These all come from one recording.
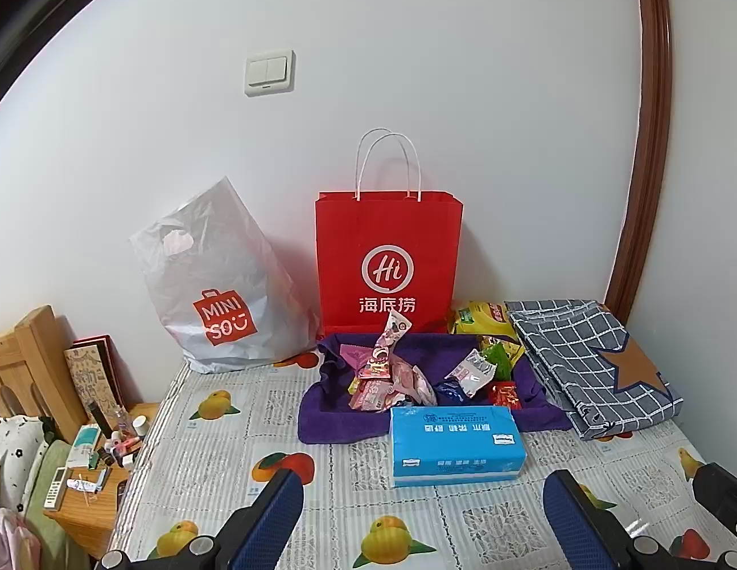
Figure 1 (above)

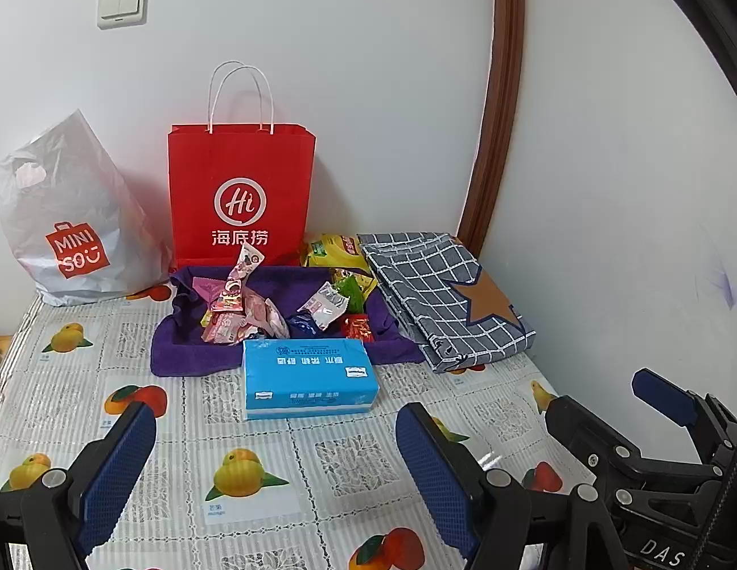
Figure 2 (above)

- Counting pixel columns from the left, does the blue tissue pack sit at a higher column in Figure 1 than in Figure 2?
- Yes
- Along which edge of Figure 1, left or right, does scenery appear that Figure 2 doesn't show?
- Left
